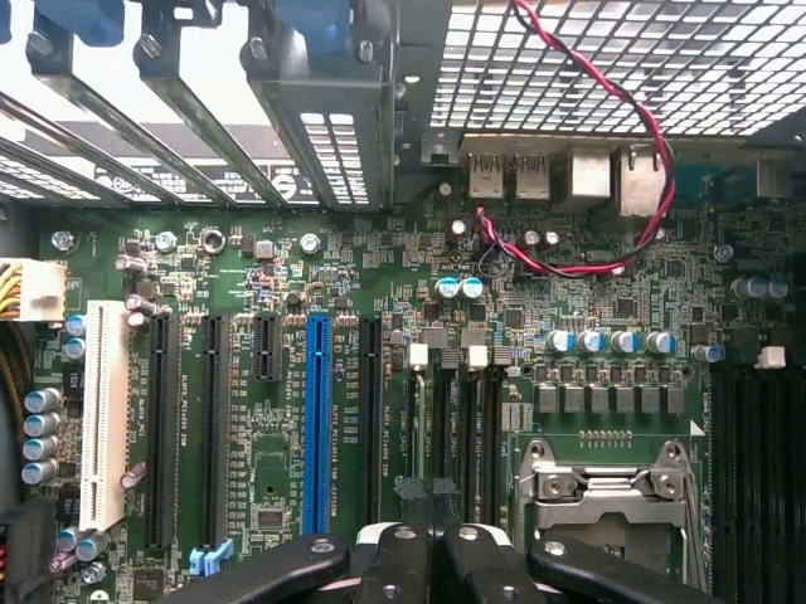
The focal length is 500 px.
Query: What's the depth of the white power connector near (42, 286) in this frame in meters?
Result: Roughly 0.186 m from the viewpoint.
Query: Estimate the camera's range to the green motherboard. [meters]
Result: 0.201 m from the camera.
